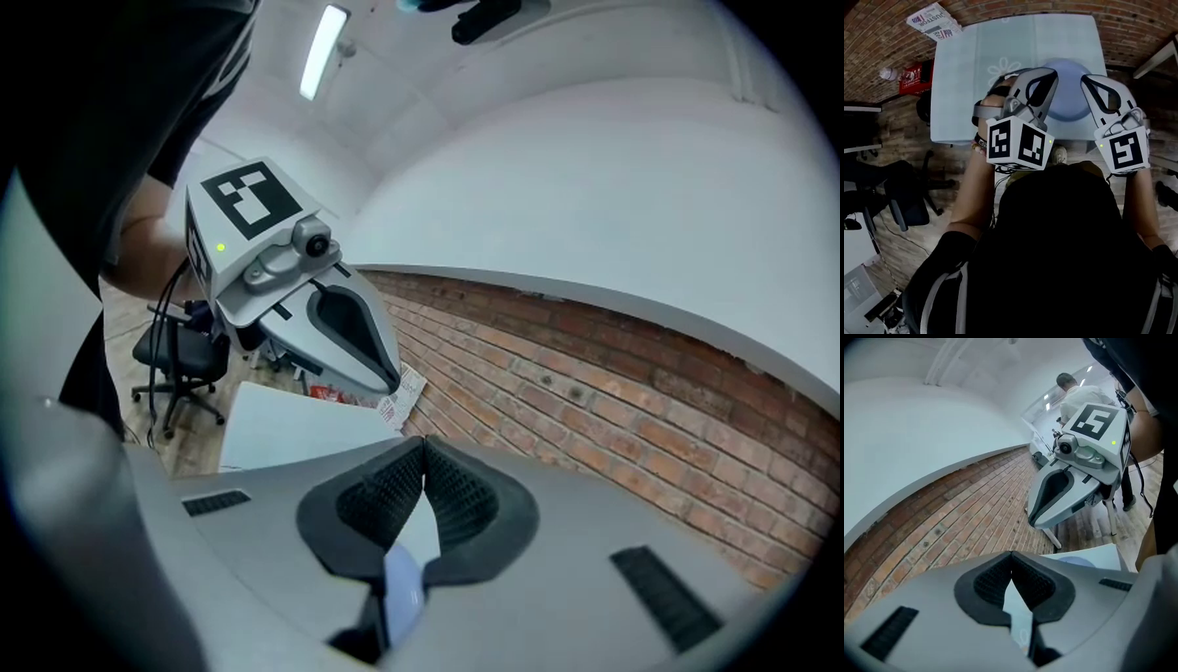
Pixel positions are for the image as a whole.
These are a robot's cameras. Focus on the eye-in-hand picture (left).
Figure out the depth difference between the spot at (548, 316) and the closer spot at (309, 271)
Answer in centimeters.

44.3cm

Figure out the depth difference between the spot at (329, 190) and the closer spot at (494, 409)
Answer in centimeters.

180.7cm

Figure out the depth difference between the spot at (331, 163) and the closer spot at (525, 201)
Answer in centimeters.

165.9cm

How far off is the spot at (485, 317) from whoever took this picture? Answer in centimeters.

73.9cm

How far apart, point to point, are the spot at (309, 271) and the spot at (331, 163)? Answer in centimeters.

356.8cm

